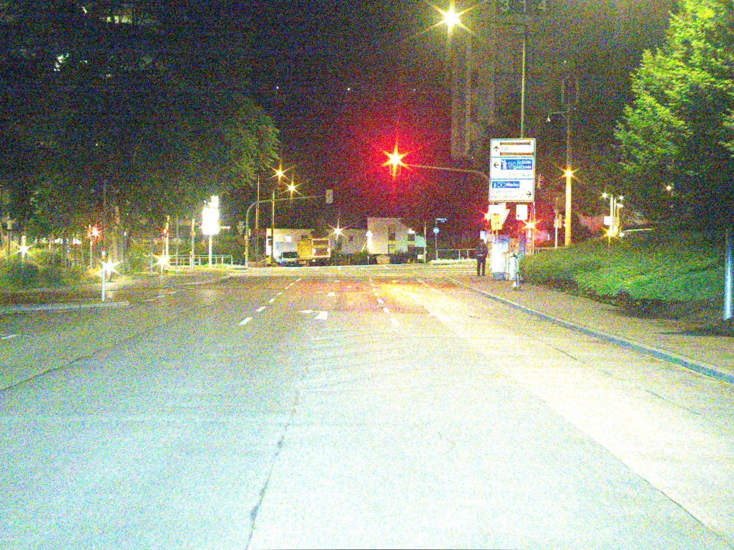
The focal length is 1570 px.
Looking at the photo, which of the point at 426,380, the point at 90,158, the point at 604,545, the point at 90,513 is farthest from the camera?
the point at 90,158

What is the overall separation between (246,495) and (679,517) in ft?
8.39

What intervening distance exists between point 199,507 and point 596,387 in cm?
905

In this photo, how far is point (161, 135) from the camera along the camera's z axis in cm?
5913

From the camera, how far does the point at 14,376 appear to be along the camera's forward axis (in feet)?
57.6

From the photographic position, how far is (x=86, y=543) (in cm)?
789

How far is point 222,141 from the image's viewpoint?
60143 mm

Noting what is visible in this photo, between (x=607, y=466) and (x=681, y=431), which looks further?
(x=681, y=431)

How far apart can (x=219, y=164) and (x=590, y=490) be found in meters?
52.0

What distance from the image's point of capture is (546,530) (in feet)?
27.7

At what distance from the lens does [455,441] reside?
12155 mm

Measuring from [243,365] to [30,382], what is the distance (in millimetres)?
3356

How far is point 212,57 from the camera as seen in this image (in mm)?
61400

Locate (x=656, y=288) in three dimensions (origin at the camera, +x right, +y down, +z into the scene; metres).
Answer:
(7.30, 0.34, 39.58)

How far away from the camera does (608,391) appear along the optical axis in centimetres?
1689

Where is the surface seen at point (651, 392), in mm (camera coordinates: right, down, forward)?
(3067, 1254, 16924)

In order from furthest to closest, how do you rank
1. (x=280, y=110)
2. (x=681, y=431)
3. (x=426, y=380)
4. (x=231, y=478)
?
1. (x=280, y=110)
2. (x=426, y=380)
3. (x=681, y=431)
4. (x=231, y=478)

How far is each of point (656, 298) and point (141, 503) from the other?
31.3 meters

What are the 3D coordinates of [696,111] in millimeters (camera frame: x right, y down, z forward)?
(6126, -3030, 29190)

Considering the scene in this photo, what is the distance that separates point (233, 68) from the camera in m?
61.1

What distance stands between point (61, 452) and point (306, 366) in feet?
27.0

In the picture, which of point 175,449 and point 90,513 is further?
point 175,449

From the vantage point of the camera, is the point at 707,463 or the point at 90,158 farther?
the point at 90,158
